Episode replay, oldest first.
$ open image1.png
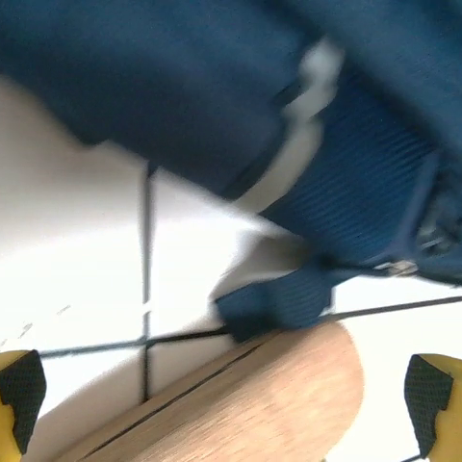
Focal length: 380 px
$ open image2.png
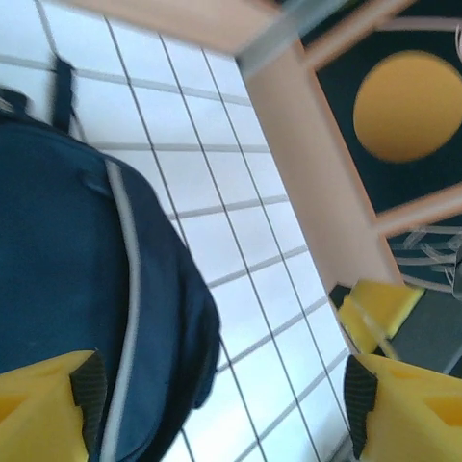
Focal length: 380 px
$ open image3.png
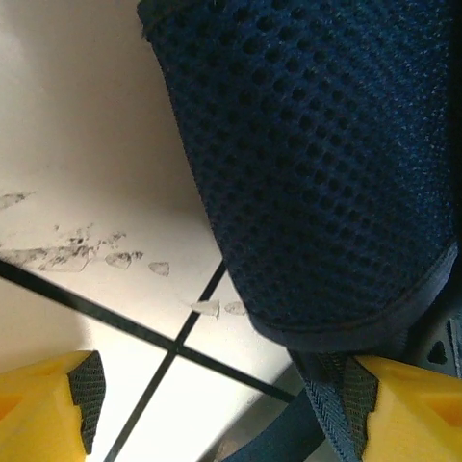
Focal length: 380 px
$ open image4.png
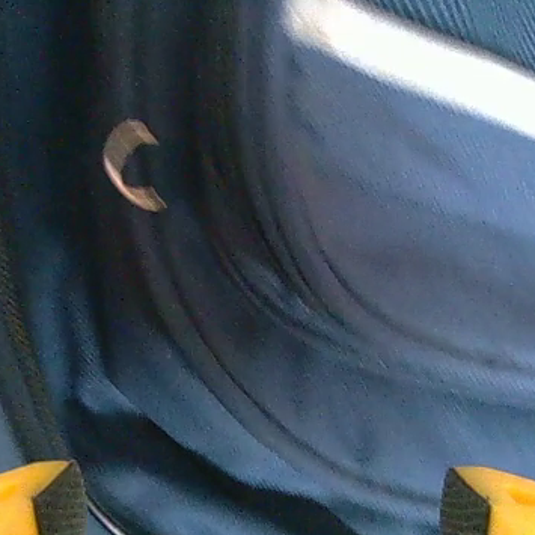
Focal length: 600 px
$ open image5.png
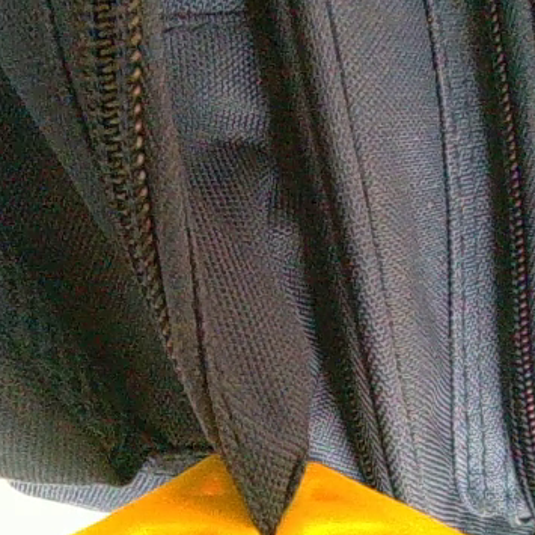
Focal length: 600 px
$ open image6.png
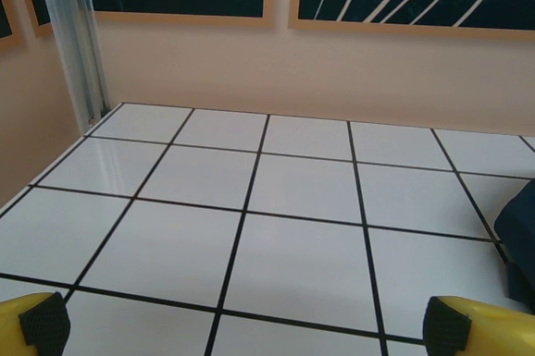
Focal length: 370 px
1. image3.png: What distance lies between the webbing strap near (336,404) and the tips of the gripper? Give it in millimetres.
30 mm
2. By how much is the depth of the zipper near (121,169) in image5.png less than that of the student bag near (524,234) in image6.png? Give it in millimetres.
161 mm
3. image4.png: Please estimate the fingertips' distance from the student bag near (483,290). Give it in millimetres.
63 mm
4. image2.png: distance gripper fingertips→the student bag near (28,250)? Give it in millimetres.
212 mm
